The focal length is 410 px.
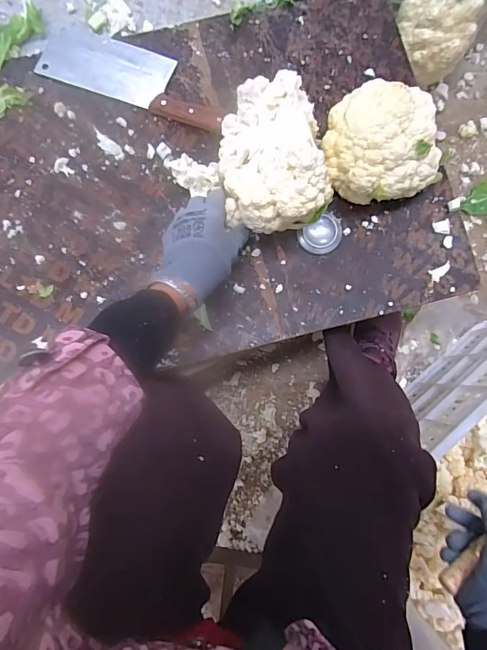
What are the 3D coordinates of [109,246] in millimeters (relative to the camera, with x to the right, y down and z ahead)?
(-192, -112, 580)

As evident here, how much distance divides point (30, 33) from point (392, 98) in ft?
1.817

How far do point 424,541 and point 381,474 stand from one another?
39.5cm

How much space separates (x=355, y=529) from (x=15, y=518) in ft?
0.868

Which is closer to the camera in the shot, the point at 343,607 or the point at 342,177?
the point at 343,607

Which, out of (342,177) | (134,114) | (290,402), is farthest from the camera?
(290,402)

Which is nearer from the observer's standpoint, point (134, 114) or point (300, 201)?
point (300, 201)

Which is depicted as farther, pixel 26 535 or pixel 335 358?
pixel 335 358

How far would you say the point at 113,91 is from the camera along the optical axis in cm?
61.4

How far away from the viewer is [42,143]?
0.600m

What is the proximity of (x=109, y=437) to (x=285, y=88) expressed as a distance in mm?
463

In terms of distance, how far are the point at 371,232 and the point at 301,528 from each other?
415mm

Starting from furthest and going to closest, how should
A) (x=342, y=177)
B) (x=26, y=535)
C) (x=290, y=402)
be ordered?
(x=290, y=402), (x=342, y=177), (x=26, y=535)

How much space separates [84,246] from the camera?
0.579 m

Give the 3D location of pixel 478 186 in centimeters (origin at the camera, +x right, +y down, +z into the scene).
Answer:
(54.1, -31.9, 93.1)

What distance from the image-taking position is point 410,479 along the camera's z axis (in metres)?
0.367

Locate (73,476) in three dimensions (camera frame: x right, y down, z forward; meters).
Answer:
(-0.124, 0.110, 0.296)

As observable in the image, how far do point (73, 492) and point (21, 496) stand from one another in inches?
1.83

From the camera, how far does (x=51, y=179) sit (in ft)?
1.943

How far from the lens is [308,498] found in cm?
38.2

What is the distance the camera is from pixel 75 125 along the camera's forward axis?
603 millimetres

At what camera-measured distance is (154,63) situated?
621 mm

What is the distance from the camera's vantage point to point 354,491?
0.357 m
